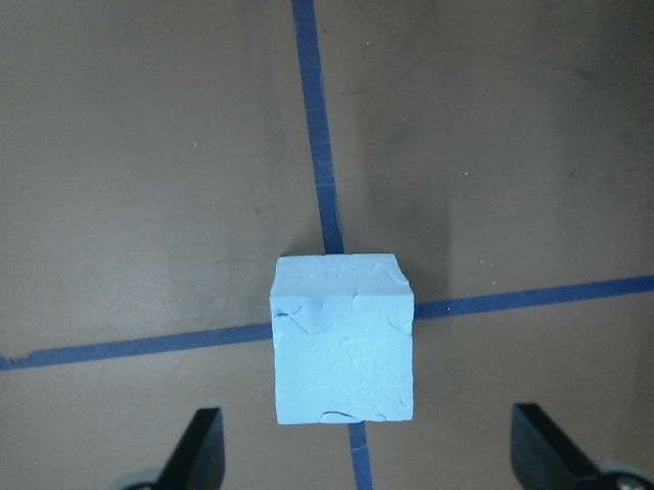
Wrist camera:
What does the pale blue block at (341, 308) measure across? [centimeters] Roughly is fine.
~6 cm
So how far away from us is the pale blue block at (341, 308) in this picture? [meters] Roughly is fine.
~0.20 m
